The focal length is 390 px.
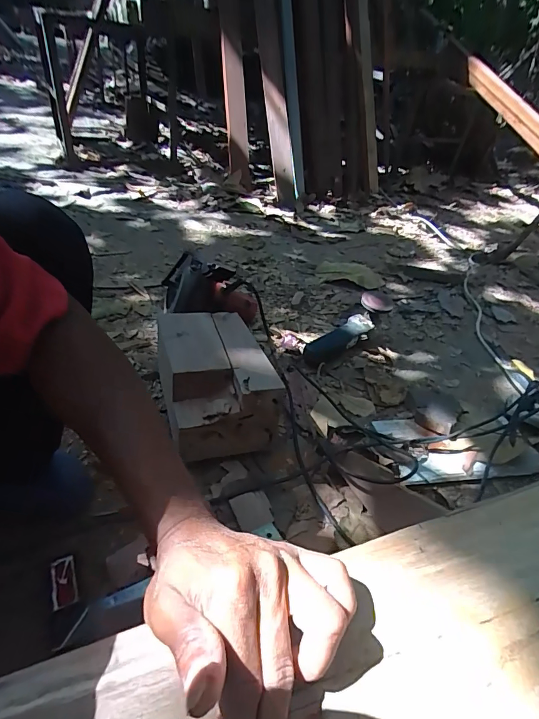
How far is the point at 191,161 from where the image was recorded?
2199 mm

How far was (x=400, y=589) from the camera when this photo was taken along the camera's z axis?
264 millimetres

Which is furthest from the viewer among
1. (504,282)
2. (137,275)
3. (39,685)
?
(504,282)

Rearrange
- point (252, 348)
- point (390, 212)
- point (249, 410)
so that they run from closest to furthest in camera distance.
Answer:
point (249, 410), point (252, 348), point (390, 212)

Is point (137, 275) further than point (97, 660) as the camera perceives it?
Yes

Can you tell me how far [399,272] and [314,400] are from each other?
0.754 metres

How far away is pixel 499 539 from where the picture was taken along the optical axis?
30.1cm

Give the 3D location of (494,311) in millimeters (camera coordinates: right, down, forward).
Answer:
(725, -156, 1265)

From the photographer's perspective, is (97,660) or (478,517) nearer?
(97,660)

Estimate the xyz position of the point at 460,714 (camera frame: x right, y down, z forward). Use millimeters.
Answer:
(105, 195, 215)

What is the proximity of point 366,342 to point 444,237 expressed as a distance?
1.070 m

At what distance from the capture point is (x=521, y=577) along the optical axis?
281 mm

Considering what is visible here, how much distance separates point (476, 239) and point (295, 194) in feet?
2.851

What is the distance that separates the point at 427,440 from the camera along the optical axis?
2.440ft

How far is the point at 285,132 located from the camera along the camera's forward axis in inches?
65.42

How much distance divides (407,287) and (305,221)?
66.1 centimetres

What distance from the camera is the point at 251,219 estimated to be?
1.721 m

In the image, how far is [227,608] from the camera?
19.9 centimetres

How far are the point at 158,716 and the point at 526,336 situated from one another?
1290 millimetres

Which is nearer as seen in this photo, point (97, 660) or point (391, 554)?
point (97, 660)

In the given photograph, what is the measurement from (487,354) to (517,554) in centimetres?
90.6

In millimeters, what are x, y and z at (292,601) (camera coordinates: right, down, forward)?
(13, 136, 220)

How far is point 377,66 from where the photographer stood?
215.1 centimetres
